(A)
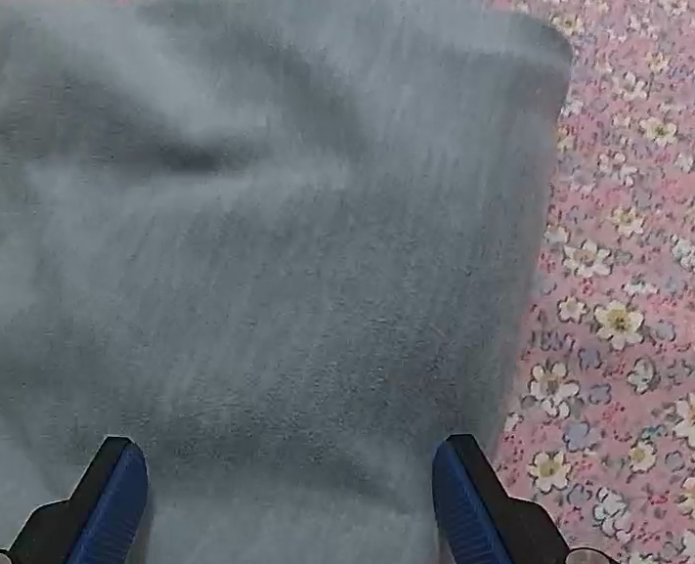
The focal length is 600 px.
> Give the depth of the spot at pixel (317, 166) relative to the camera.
Around 12.3 cm
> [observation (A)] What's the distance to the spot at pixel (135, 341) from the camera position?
Around 11.4 cm
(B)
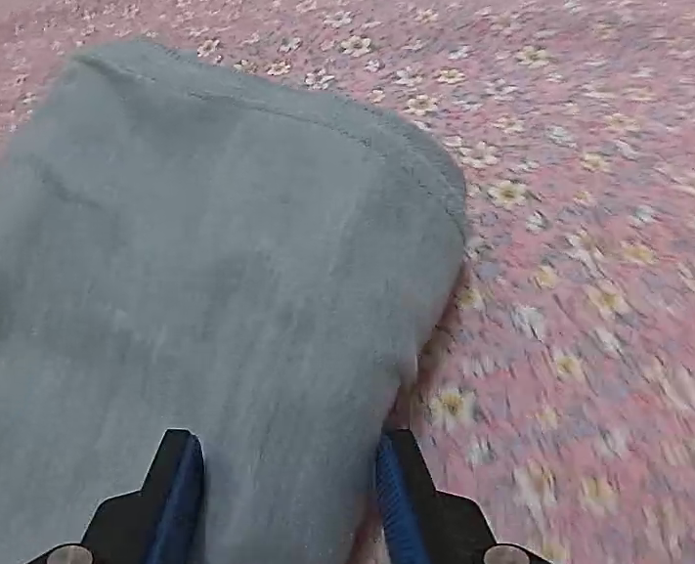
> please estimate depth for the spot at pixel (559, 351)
Around 15.1 cm
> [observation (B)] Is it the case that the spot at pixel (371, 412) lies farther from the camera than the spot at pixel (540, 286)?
No
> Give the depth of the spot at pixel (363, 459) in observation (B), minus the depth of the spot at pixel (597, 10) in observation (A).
-6.3 cm
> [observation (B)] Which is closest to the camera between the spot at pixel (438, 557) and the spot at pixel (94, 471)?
The spot at pixel (438, 557)
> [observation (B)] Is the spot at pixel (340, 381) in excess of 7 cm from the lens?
Yes
